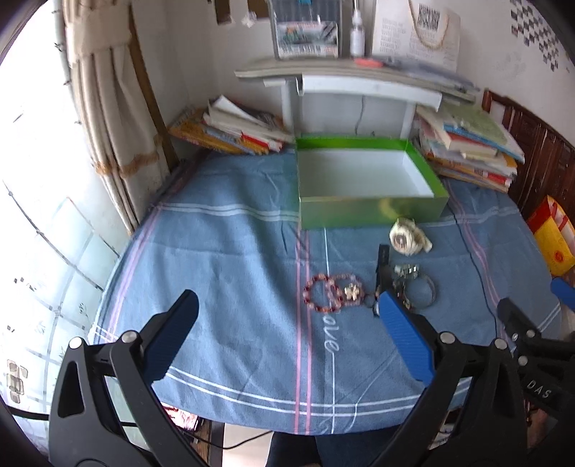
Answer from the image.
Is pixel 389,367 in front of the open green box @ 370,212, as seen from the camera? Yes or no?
yes

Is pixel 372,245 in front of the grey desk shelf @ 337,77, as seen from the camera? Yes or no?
no

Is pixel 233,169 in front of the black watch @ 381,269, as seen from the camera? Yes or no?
no

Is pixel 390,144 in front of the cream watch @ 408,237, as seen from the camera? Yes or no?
no

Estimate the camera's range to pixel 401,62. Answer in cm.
27.4 centimeters

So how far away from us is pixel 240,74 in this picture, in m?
0.302 meters

